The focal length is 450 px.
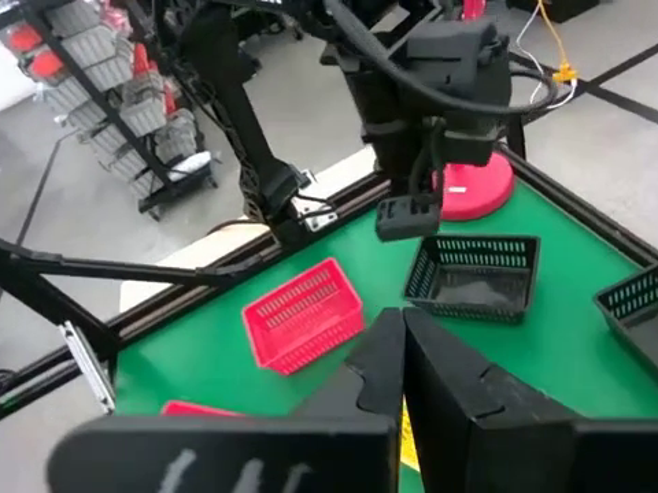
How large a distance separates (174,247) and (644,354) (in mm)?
2317

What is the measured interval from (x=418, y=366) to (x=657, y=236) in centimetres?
163.6

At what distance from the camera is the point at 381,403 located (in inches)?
2.36

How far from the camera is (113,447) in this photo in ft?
0.12

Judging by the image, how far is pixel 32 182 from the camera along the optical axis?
4.08m

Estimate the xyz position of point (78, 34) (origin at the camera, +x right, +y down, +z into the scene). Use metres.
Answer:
(-1.228, -1.043, 2.248)

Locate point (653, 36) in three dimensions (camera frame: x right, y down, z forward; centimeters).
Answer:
(158.2, -102.7, 205.5)

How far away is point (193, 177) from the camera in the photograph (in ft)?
8.93

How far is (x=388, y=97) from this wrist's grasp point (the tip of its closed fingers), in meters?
0.27

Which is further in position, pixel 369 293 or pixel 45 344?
pixel 45 344

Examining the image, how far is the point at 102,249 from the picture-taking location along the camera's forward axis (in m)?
2.73

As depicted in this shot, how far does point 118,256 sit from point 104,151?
1.983ft

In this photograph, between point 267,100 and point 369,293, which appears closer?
point 369,293

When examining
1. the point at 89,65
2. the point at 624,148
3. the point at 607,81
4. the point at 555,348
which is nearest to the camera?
the point at 555,348

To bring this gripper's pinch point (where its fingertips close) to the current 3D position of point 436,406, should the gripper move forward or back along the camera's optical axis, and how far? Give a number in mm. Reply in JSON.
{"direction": "back", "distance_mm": 36}

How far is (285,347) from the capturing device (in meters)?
0.61

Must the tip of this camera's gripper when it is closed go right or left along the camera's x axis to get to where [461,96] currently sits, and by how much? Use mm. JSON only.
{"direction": "right", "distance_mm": 71}

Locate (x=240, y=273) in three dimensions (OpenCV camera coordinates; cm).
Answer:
(-14.5, 4.4, 74.3)

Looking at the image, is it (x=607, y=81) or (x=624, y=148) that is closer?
(x=624, y=148)

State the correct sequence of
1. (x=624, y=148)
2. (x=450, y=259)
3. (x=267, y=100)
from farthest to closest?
(x=267, y=100)
(x=624, y=148)
(x=450, y=259)

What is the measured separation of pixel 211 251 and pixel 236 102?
345 millimetres

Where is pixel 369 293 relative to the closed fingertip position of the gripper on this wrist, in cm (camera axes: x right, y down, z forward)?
(4.1, 4.8, 52.1)

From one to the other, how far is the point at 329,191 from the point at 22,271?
1.587 ft

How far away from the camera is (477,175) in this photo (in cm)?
66.4

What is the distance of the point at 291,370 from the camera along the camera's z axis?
580 millimetres

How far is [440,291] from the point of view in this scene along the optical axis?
57.9 cm

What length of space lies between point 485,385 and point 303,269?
2.159 ft
